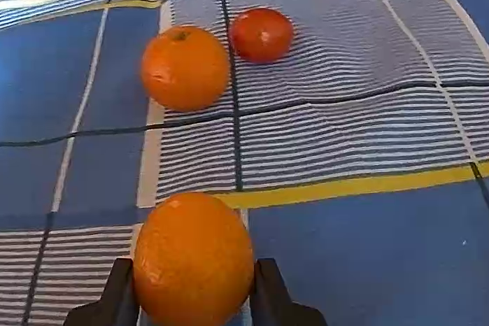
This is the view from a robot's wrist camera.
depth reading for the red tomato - 19.4 centimetres
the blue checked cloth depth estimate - 11.7 centimetres
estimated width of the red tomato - 3.2 centimetres
